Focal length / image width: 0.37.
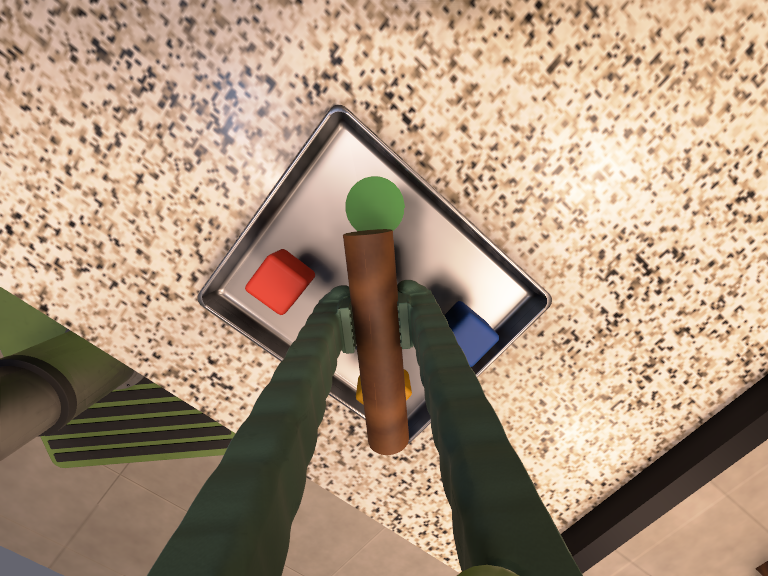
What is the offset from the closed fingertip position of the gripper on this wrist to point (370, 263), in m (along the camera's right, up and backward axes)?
(-0.003, 0.032, 0.047)

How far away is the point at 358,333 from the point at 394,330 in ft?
0.079

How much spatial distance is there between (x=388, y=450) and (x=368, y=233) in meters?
0.156

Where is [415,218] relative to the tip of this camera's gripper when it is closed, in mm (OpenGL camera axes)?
(33, 78, -36)

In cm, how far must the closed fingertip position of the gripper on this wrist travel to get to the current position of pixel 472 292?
10.5

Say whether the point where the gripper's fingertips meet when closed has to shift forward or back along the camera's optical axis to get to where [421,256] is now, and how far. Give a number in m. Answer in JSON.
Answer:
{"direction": "forward", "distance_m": 0.045}

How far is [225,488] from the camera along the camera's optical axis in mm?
75

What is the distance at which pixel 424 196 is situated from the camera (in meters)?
0.263

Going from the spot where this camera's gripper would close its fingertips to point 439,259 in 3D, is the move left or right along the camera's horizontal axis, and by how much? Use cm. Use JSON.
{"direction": "right", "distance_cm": 5.6}

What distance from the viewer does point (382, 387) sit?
0.209m

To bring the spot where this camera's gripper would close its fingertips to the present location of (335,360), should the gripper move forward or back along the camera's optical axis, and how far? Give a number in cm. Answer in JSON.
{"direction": "back", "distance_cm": 5.8}

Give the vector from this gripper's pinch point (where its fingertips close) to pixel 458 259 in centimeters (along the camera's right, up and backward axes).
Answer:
(7.3, 4.3, -4.6)

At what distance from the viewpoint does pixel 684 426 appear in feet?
1.105

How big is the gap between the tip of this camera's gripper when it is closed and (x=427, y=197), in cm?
10.8

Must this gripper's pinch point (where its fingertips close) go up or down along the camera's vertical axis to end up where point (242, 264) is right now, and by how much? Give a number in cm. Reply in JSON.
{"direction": "up", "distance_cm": 3.9}

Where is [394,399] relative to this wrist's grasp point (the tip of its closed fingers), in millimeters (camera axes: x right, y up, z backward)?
(13, -60, 19)

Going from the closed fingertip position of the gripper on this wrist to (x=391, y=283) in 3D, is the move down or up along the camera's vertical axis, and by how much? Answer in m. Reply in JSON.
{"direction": "up", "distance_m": 0.020}

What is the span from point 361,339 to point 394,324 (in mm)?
24

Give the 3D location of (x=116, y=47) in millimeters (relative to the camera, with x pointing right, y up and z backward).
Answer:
(-206, 185, -237)

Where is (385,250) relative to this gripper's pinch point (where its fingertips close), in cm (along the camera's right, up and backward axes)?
(0.6, 4.0, 4.5)
